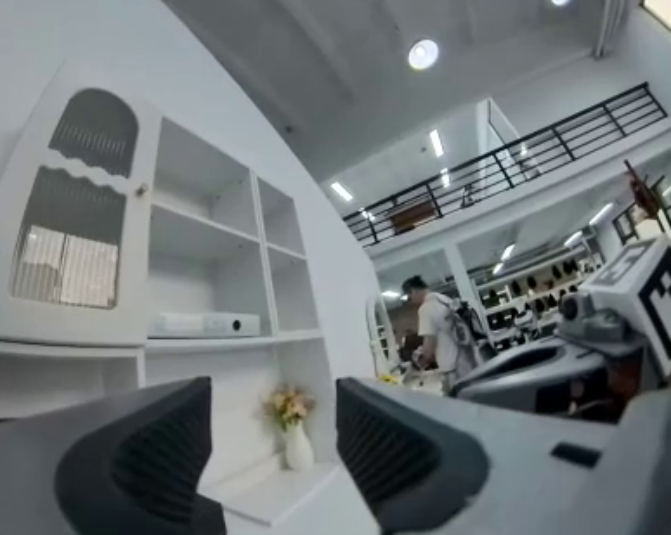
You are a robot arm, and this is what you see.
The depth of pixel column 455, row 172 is 5.0 meters.
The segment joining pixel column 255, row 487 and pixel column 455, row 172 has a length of 5.7 meters.
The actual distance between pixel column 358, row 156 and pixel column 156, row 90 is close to 5.6 meters.
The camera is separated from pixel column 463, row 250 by 5.1 meters.
